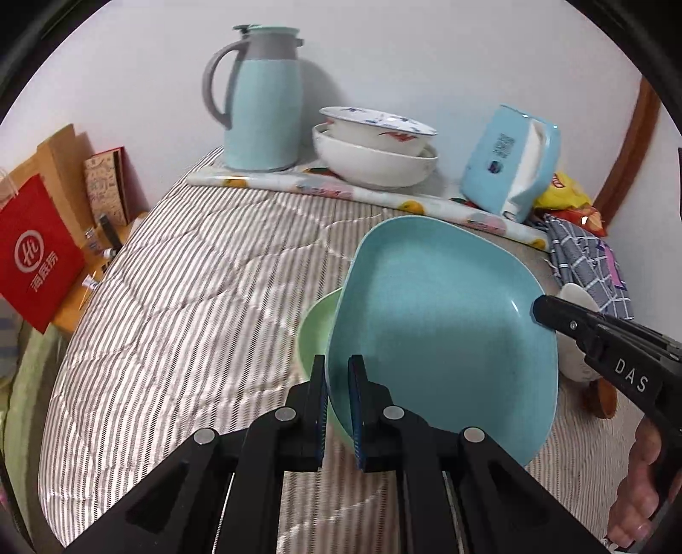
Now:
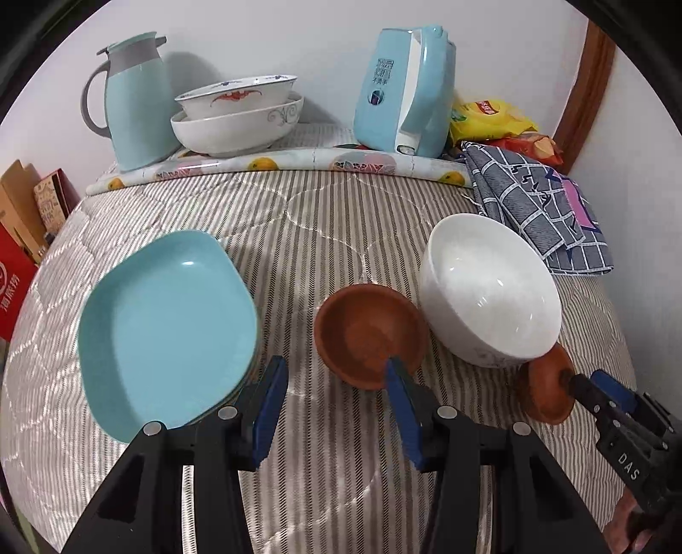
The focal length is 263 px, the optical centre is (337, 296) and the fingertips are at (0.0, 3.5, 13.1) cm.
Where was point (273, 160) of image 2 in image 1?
[421, 206]
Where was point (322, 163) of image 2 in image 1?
[457, 217]
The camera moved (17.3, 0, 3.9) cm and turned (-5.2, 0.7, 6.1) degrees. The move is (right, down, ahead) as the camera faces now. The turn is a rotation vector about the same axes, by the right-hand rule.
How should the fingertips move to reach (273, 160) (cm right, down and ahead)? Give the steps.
Same point in image 1: (421, 206)
Lens distortion: too large to triangulate
Depth by eye: about 28.0 cm
Right of the camera: about -7.7 cm
Down from the camera: about -16.4 cm
Offset = (right, down, depth) - fingertips = (-7.7, -16.4, 28.0) - (0.0, 3.5, 13.1) = (-7.7, -19.9, 14.9) cm
Between the fingers? no
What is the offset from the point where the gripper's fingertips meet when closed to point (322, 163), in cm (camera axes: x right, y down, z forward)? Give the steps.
Same point in image 1: (457, 217)
Lens distortion: too large to triangulate
Depth by eye: about 28.6 cm
Right of the camera: about -1.7 cm
Down from the camera: about -16.0 cm
Offset = (right, down, depth) - fingertips = (-1.7, -16.0, 28.6) - (0.0, 3.5, 13.1) = (-1.7, -19.5, 15.5) cm
Between the fingers? no
